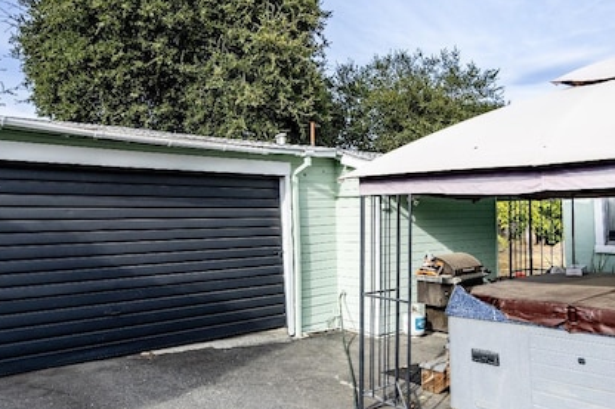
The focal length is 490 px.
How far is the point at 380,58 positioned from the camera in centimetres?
2404

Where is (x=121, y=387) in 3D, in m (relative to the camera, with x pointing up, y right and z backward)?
(-1.81, -1.84, -4.71)

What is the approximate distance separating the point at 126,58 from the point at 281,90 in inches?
198

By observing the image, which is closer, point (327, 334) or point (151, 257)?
point (151, 257)

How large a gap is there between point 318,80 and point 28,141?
12134 millimetres

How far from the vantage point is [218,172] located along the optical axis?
664 cm

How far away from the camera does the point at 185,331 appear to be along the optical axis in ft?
20.6

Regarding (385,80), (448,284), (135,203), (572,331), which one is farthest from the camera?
(385,80)

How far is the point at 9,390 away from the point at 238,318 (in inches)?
117

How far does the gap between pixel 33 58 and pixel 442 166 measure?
57.3 ft

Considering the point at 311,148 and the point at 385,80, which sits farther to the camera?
the point at 385,80

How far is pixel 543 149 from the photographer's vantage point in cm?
306

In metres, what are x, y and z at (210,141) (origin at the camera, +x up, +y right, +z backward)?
(0.91, -1.41, -7.10)

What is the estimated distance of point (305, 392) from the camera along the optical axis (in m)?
4.75

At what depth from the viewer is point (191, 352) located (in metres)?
6.05

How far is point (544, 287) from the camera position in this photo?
4.16m

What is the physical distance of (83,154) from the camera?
18.2 feet

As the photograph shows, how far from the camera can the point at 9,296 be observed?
5043 mm

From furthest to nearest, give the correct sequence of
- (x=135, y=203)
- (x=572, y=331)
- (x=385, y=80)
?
(x=385, y=80) > (x=135, y=203) > (x=572, y=331)

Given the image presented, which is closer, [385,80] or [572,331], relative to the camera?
[572,331]

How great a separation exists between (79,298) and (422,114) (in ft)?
60.3

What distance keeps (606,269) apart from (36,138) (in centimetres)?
696

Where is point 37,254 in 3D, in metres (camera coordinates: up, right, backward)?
(-0.55, -2.96, -5.24)
